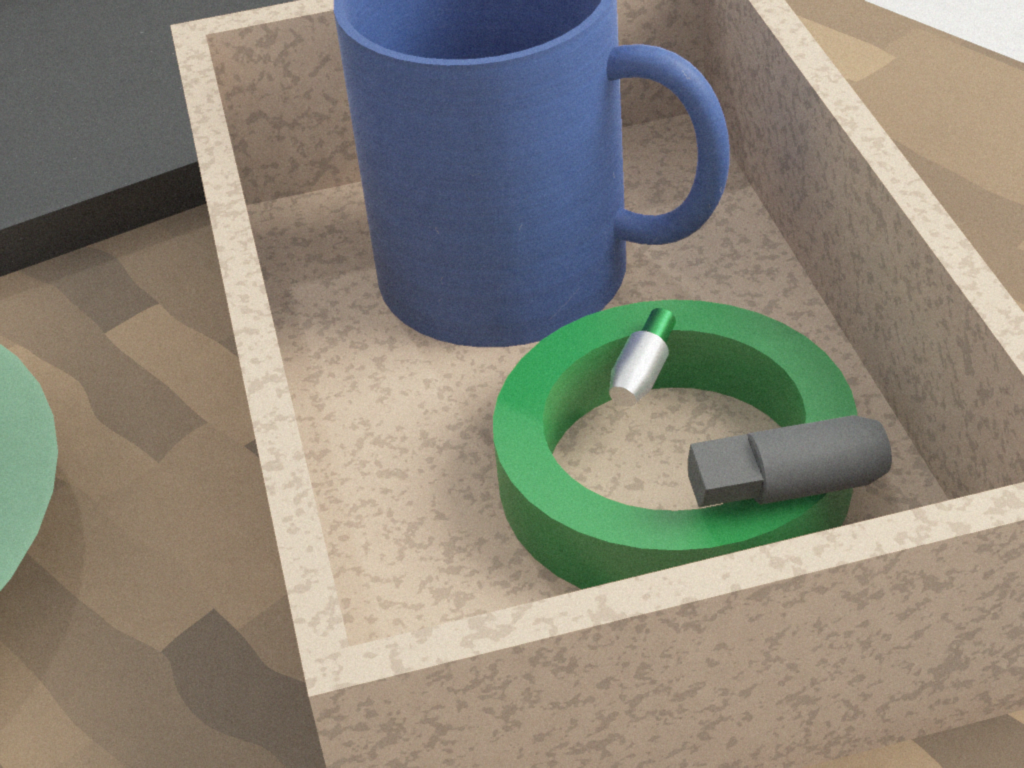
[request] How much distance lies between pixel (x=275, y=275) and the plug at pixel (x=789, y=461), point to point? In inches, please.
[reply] Roughly 8.7 inches
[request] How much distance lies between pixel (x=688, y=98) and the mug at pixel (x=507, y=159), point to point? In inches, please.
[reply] Roughly 2.3 inches
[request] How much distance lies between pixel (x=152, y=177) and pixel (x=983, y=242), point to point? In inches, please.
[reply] Roughly 11.6 inches
